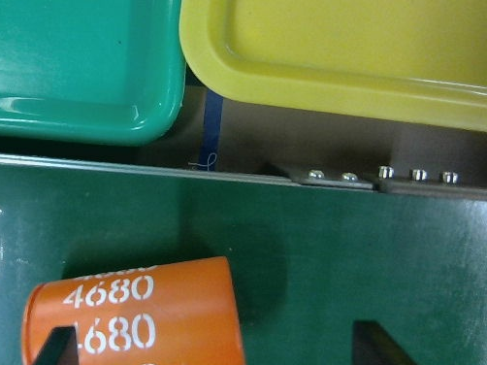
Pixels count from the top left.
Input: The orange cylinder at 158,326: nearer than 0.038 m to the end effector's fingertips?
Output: yep
